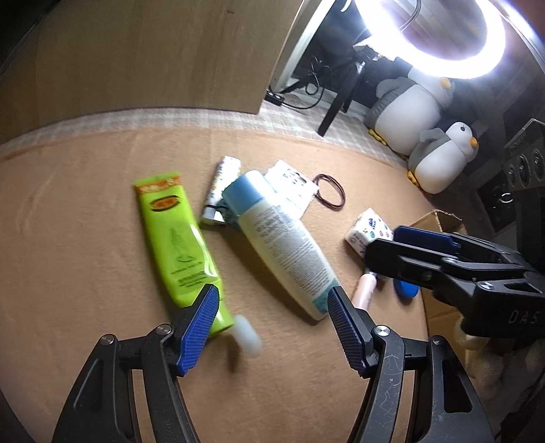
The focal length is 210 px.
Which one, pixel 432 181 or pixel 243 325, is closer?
pixel 243 325

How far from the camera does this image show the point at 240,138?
24.7cm

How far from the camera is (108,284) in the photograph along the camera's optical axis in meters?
0.13

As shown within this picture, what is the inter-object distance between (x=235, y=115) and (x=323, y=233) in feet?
0.69

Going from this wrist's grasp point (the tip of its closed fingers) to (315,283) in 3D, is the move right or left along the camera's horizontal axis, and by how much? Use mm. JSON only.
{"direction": "right", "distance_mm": 35}

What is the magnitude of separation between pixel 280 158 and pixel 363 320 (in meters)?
0.22

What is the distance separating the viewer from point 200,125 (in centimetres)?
23.9

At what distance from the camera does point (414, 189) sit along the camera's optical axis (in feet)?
1.27

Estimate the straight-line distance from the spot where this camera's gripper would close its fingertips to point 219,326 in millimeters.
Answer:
45

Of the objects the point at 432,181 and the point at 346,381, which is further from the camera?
the point at 432,181

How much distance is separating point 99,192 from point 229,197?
136 mm

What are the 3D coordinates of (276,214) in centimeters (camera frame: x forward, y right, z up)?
(17.2, 0.3, 1.5)

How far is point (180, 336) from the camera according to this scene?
0.07 metres

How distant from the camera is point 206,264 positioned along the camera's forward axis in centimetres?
15.4

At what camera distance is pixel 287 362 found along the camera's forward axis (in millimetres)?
154

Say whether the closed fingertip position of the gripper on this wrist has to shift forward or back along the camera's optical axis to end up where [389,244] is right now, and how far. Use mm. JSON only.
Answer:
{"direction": "back", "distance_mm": 31}

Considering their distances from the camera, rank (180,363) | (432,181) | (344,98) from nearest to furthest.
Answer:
1. (180,363)
2. (344,98)
3. (432,181)

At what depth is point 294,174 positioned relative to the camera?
9.50 inches

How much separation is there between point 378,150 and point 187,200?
411 millimetres

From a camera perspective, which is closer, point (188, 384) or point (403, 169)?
point (188, 384)

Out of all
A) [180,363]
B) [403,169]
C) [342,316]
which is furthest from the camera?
[403,169]

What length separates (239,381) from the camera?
134mm

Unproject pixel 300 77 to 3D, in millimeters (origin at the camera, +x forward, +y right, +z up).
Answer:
(325, 52, 302)

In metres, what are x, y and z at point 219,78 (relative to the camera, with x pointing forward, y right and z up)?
(0.223, -0.074, 0.210)

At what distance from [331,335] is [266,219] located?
12.4 centimetres

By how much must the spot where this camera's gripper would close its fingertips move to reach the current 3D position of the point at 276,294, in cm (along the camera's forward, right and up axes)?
(4.8, 0.3, -1.9)

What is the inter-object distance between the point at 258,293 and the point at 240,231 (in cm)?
5.9
